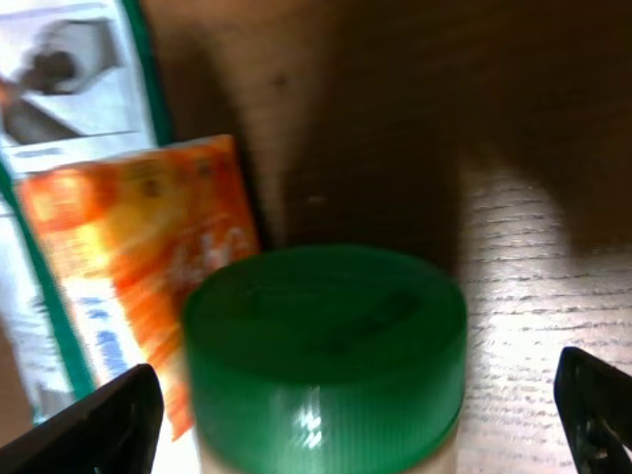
<question>Suppose the lens is sharp at the distance of the barcoded Kimberly-Clark packet @ (47, 100). Is the green lid blurry from being in front of the focus or behind the focus?</question>
<answer>in front of the focus</answer>
<question>If some code reports x(the green lid) < x(the barcoded Kimberly-Clark packet @ (47, 100)) for this photo, which way across the image, right or left, does its x-axis run?</question>
<answer>left</answer>
<question>When passing the green lid over to the barcoded Kimberly-Clark packet @ (47, 100), does the object travel rightward in the photo?</question>
<answer>no</answer>
<question>Viewed upside down, would the barcoded Kimberly-Clark packet @ (47, 100) look higher in the photo than the green lid?</question>
<answer>no</answer>
<question>If a photographer sorted just the barcoded Kimberly-Clark packet @ (47, 100) and the green lid into near and far layers, would the barcoded Kimberly-Clark packet @ (47, 100) go in the foreground or the background?</question>
<answer>the background</answer>
